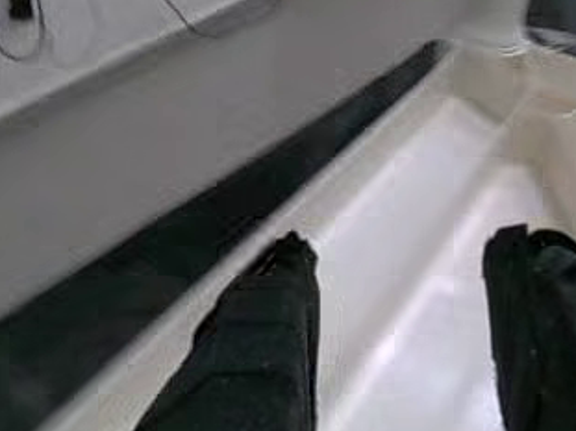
closer to viewer the spot at x=415, y=287 vs the spot at x=502, y=326:
the spot at x=502, y=326
the spot at x=449, y=250 vs the spot at x=208, y=332 nearer:
the spot at x=208, y=332
viewer distance to the spot at x=562, y=65:
0.367m
the spot at x=504, y=198 depth:
0.315m
